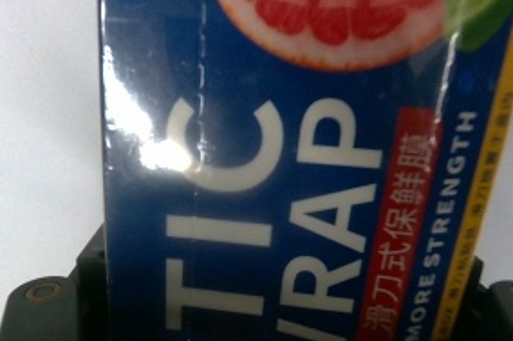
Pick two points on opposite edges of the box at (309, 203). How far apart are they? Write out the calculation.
True size ~ 5.7 cm
Endpoints: (105, 203), (485, 203)
Size in the image = 485 - 105 = 380 px
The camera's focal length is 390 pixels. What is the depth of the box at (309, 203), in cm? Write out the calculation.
Distance = focal length * true size / size in the image = 390 * 5.7 / 380 = 5.8 cm
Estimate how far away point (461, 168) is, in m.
0.055
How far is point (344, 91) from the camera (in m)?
0.052
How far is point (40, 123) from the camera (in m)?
0.105
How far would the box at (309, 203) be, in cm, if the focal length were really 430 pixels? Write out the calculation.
Distance = focal length * true size / size in the image = 430 * 5.7 / 380 = 6.5 cm
